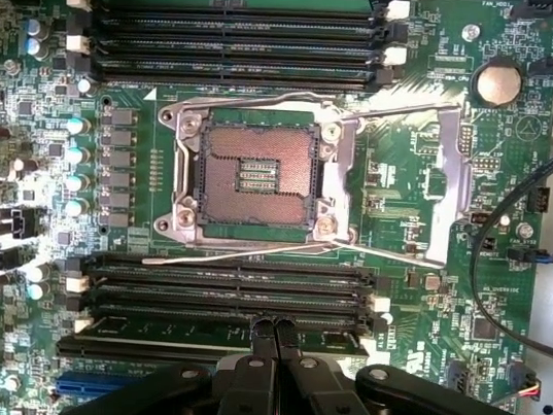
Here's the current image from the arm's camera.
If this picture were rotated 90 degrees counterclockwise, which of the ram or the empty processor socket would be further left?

the empty processor socket

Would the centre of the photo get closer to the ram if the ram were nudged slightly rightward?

yes

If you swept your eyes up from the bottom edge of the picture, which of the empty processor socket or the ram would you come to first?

the ram

